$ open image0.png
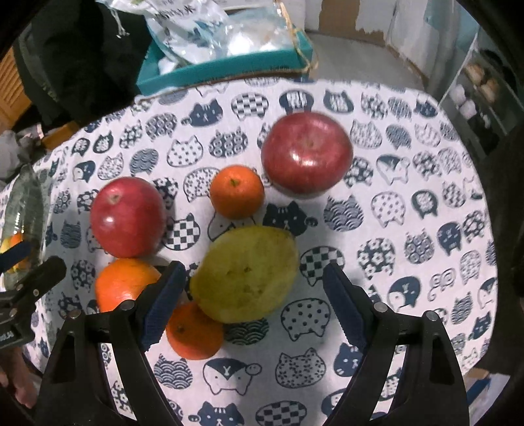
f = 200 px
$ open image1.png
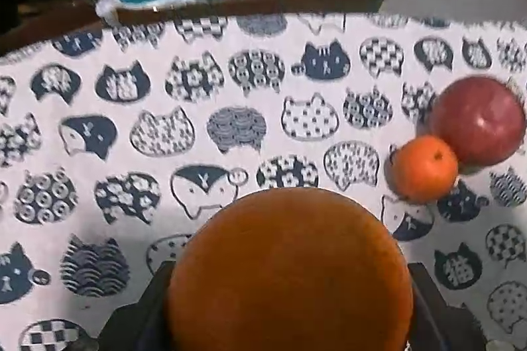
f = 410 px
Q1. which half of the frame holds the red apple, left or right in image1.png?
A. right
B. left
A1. A

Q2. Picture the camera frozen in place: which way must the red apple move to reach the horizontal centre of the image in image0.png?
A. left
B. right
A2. B

